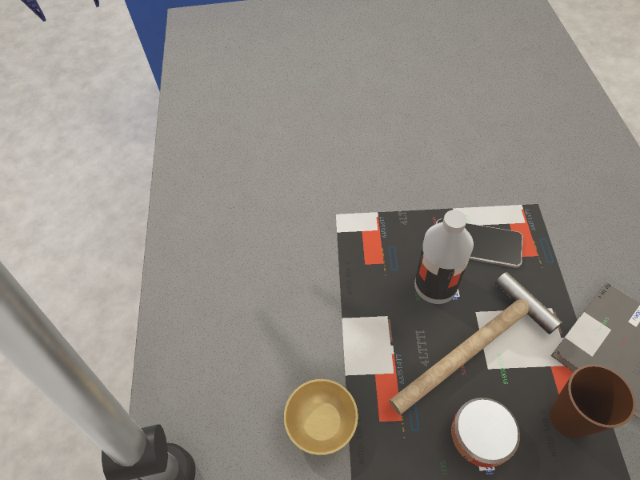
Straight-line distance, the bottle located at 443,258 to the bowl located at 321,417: 28 cm.
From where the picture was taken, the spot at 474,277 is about 85 cm away.
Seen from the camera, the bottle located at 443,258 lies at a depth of 72 cm.
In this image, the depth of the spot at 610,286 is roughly 81 cm.
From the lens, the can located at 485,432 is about 68 cm away.
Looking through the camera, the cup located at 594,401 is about 70 cm away.
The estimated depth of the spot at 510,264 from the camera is 85 cm.
